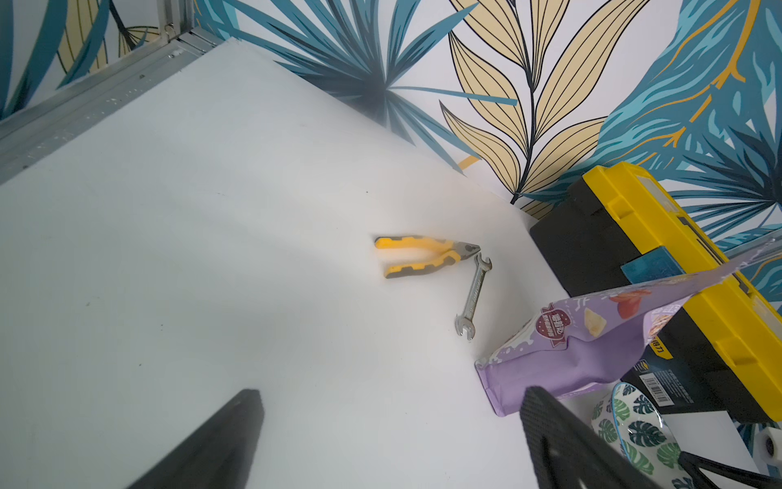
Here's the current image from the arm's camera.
[request] In a left-right flipped copy of this image, is the gripper to the left or right of the lilac pouch?
[reply] Right
[request] Suppose a toy car drives from the leaf-patterned breakfast bowl at 628,423 straight to the photo's left side. Does it have to cross the middle of the photo?
[reply] Yes
